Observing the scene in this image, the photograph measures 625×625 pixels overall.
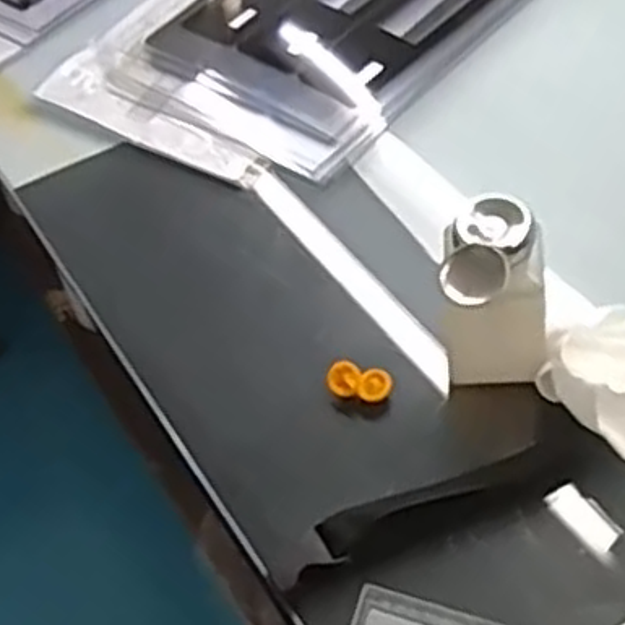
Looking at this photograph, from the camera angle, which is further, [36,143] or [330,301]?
[36,143]

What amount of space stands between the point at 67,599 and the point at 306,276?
1.55 meters

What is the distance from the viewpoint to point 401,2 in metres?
0.83

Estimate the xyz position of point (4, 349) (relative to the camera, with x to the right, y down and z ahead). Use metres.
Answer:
(-0.551, 0.068, 1.806)

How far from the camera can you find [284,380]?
0.60 meters

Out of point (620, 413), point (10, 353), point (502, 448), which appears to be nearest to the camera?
point (620, 413)

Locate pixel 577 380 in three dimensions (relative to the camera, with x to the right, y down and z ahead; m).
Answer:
(0.137, 0.036, 0.519)

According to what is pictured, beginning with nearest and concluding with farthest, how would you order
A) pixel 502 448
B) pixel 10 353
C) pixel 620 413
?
pixel 620 413 → pixel 502 448 → pixel 10 353

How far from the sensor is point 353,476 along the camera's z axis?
1.858ft

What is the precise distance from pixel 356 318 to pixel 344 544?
167mm

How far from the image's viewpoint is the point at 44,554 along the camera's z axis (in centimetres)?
196.9

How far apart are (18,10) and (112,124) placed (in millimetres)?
204

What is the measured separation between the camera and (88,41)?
2.841 ft

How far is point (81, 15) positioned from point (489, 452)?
22.27 inches

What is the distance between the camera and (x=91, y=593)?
199.0cm

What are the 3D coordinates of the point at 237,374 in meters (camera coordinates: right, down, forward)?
(-0.045, 0.037, 0.606)

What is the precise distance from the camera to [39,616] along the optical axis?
1984 millimetres

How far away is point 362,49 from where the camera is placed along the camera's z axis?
0.80 m

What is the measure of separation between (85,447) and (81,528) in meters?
0.17

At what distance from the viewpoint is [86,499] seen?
195.6 cm

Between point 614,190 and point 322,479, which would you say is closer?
point 322,479

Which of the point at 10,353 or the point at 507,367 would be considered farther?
the point at 10,353

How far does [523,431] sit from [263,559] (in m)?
0.16
